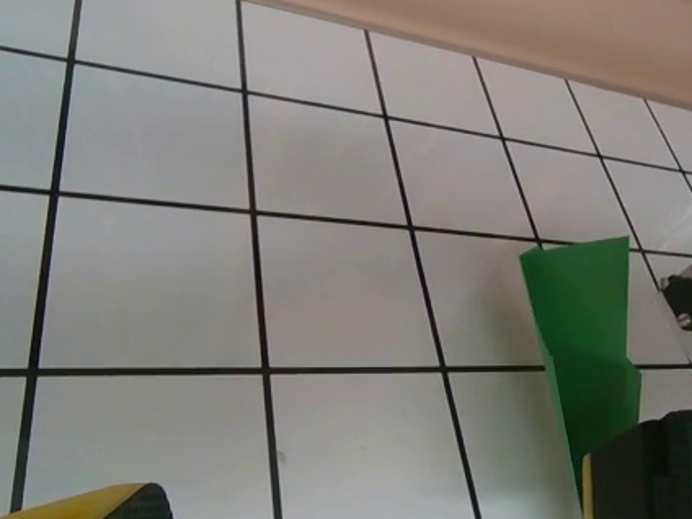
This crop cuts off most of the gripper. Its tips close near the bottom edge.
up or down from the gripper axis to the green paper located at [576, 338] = down
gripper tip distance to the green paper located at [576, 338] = 27 cm
